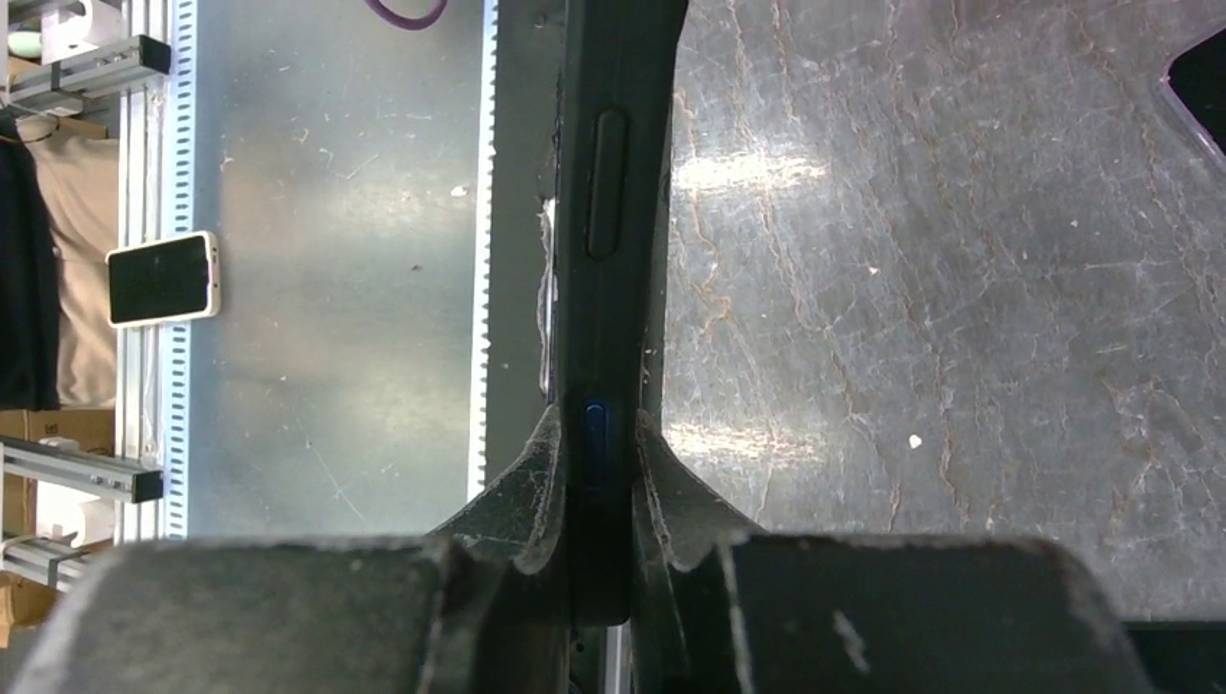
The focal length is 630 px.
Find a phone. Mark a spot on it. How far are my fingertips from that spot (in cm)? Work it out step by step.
Where the fingertips would meet: at (601, 422), depth ~ 14.9 cm
Phone: at (164, 273), depth ~ 60.1 cm
Forward = object depth - fingertip depth = 60.1 - 14.9 = 45.2 cm
Right of the fingertips ~ -43.3 cm
Down from the fingertips ~ -9.0 cm
Straight-line distance = sqrt(forward**2 + right**2 + down**2) = sqrt(45.2**2 + (-43.3)**2 + (-9.0)**2) = 63.2 cm
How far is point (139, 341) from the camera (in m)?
0.639
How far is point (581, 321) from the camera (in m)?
0.081
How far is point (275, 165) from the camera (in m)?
0.553
